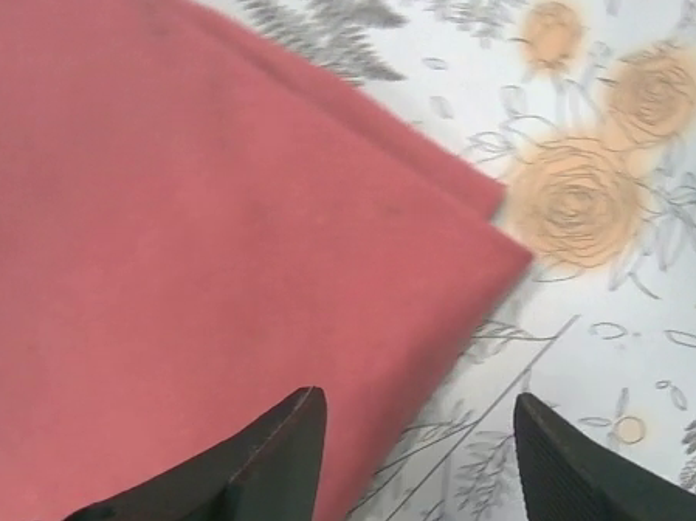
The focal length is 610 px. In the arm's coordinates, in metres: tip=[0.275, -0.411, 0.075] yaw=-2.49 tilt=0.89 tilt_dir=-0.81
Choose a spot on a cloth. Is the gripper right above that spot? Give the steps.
Cloth: pixel (182, 241)
Spot straight below the gripper: (435, 388)
Offset right in the image: about -0.082 m
Offset up in the image: about 0.047 m
Image right, in the arm's axes = (cos(yaw), sin(yaw)) = (cos(-2.49), sin(-2.49)) = (-0.795, -0.606)
Image up, in the arm's axes = (-sin(yaw), cos(yaw)) = (0.606, -0.795)
Move = offset right * image right + offset up * image up = -0.082 * (-0.795, -0.606) + 0.047 * (0.606, -0.795) = (0.094, 0.012) m
Target = tip + move = (0.275, -0.411) + (0.094, 0.012) = (0.369, -0.399) m
Length of the move = sqrt(0.094^2 + 0.012^2) = 0.095 m
Lined up (within 0.02 m)? 0.095 >= 0.02, so no
